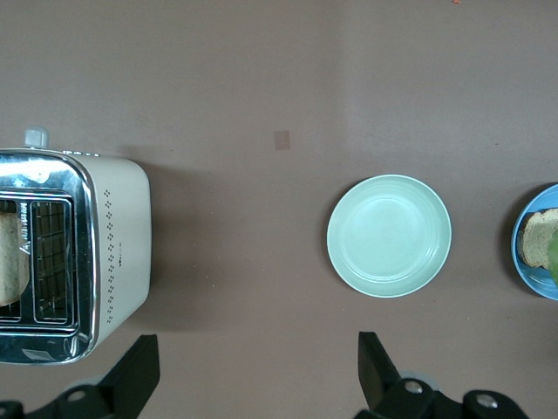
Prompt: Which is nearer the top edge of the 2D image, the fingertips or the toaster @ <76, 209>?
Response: the toaster @ <76, 209>

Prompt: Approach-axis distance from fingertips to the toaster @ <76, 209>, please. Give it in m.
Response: 0.207 m

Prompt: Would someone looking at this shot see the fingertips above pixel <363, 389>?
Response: yes

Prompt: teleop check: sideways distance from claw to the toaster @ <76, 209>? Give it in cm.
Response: 21.4 cm to the left

